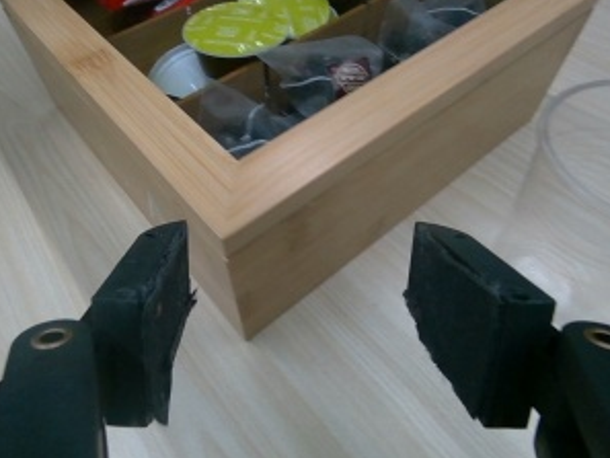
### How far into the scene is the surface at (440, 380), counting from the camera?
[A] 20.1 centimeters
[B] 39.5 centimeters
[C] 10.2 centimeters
A

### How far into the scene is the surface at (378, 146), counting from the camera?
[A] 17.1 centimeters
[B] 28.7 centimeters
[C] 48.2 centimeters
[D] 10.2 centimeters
A

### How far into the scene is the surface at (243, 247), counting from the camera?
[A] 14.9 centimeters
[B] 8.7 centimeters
A

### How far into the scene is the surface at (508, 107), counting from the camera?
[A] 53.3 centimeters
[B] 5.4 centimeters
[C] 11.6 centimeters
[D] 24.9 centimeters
D

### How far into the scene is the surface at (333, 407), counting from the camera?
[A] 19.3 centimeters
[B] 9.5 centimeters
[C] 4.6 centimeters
A

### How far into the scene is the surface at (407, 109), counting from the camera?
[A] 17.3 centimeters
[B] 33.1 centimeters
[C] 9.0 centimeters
A

